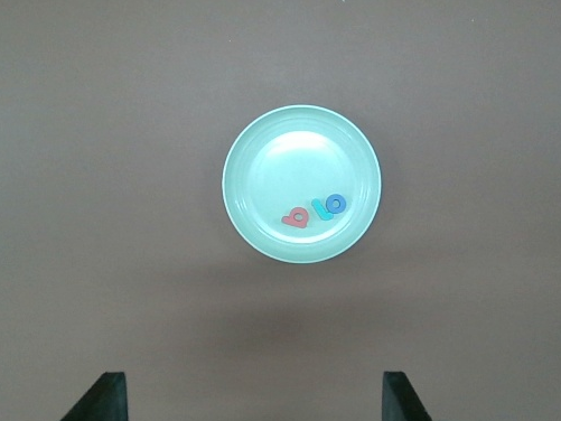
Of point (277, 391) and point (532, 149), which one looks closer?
point (532, 149)

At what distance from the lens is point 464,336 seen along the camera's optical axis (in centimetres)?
58.0

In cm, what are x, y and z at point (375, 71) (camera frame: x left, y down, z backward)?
(-12.0, -17.5, -54.6)

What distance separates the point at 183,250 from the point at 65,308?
0.607 feet

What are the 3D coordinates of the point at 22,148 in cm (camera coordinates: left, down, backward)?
(33.9, -8.2, -57.0)

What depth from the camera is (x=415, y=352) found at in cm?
58.4

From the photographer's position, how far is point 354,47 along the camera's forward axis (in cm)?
54.4

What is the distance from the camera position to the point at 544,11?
0.532 meters

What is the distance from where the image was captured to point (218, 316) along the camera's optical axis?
1.926ft

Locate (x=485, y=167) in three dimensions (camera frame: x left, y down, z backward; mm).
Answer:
(-264, -55, -556)

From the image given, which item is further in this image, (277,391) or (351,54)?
(277,391)

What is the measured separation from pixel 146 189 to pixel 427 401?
1.570 ft

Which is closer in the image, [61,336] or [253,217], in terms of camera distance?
[253,217]

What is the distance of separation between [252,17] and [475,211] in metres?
0.377

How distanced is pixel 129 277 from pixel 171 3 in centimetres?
35.7

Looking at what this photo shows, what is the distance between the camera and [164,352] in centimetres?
59.5

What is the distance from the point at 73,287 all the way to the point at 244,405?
0.943 feet

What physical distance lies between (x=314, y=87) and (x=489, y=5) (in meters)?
0.238

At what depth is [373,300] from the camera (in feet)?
1.898

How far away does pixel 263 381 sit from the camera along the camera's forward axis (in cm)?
59.6

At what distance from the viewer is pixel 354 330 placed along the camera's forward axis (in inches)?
22.99
